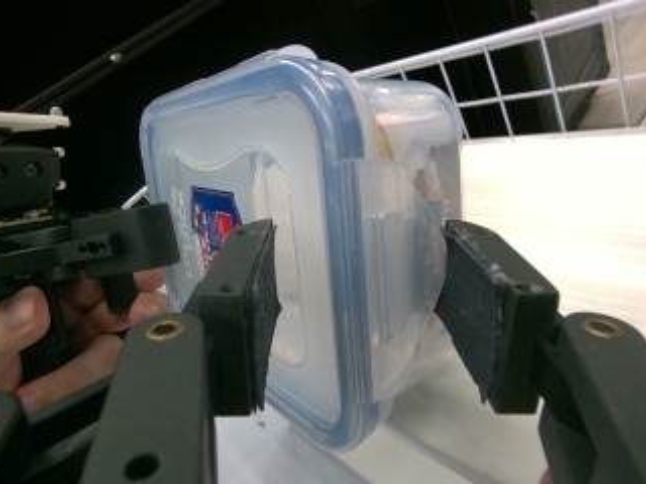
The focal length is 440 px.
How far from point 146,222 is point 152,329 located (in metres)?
0.099

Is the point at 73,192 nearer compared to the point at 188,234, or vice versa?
the point at 188,234

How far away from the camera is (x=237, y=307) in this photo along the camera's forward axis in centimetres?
7.0

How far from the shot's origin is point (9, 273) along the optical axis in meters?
0.163

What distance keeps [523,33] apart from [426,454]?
27.6 cm

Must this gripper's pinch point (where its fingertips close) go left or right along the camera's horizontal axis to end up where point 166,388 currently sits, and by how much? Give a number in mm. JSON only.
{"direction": "left", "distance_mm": 31}

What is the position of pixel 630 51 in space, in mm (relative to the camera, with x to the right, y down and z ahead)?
(1438, -892, 1995)

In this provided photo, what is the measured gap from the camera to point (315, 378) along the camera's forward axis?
111 millimetres

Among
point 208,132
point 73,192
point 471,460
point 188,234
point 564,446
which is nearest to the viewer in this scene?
point 564,446

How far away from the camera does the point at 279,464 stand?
1.268 ft

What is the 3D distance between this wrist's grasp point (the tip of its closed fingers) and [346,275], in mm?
24

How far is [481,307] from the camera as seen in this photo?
82mm

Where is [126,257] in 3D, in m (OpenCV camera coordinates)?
(-0.072, 0.006, 0.161)

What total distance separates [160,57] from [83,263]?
108.3 centimetres

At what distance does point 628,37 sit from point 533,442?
252.6 cm

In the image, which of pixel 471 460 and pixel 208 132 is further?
pixel 471 460

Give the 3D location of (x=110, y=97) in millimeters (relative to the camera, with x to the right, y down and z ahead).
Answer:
(-503, -341, 1045)

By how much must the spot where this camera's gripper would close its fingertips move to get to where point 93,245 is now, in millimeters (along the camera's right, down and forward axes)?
(-96, -5, 51)

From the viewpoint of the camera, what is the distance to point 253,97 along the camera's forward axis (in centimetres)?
10.4

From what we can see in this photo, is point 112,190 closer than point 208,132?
No

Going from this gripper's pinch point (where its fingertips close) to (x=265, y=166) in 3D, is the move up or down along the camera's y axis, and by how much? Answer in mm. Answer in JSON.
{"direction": "up", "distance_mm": 25}

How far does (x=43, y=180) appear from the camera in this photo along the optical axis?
0.229 metres

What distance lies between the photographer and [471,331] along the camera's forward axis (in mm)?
87

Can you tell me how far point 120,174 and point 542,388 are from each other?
116.3cm

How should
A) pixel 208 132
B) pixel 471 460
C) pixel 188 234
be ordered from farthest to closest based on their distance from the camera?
pixel 471 460 → pixel 188 234 → pixel 208 132

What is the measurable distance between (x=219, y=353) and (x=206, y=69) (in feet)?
4.026

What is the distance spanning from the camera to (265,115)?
0.330ft
